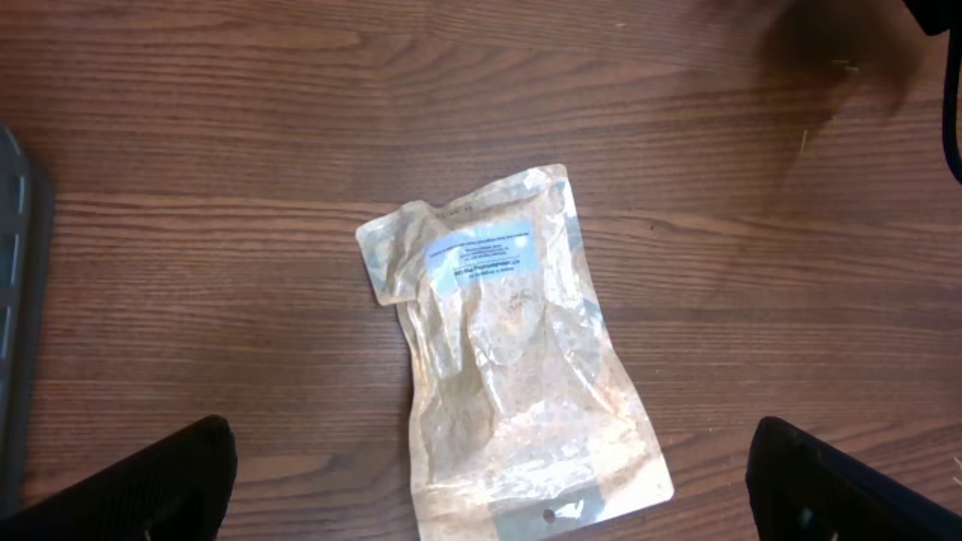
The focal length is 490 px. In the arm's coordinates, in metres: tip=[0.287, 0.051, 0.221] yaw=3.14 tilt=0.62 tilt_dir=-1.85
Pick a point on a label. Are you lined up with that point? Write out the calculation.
Label: pixel (486, 253)
Spot straight below the gripper: (413, 372)
Offset right in the image ≈ 0.042 m
Offset up in the image ≈ 0.074 m
Image right, in the arm's axes = (cos(yaw), sin(yaw)) = (cos(3.14), sin(3.14)) = (-1.000, 0.002)
Image up, in the arm's axes = (-sin(yaw), cos(yaw)) = (-0.002, -1.000)
Move = offset right · image right + offset up · image up = 0.042 · (-1.000, 0.002) + 0.074 · (-0.002, -1.000) = (-0.042, -0.074) m
Target = tip + move = (0.287, 0.051) + (-0.042, -0.074) = (0.245, -0.023) m
Distance to move = √((-0.042)² + (-0.074)²) = 0.085 m
Lined up (within 0.02 m)? 0.085 ≥ 0.02, so no
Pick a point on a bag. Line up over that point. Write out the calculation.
Bag: pixel (538, 460)
Spot straight below the gripper: (413, 372)
Offset right in the image ≈ 0.076 m
Offset up in the image ≈ -0.053 m
Image right, in the arm's axes = (cos(yaw), sin(yaw)) = (cos(3.14), sin(3.14)) = (-1.000, 0.002)
Image up, in the arm's axes = (-sin(yaw), cos(yaw)) = (-0.002, -1.000)
Move = offset right · image right + offset up · image up = 0.076 · (-1.000, 0.002) + (-0.053) · (-0.002, -1.000) = (-0.076, 0.053) m
Target = tip + move = (0.287, 0.051) + (-0.076, 0.053) = (0.211, 0.104) m
Distance to move = √((-0.076)² + 0.053²) = 0.093 m
Lined up to begin with (within 0.02 m)? 0.093 ≥ 0.02, so no
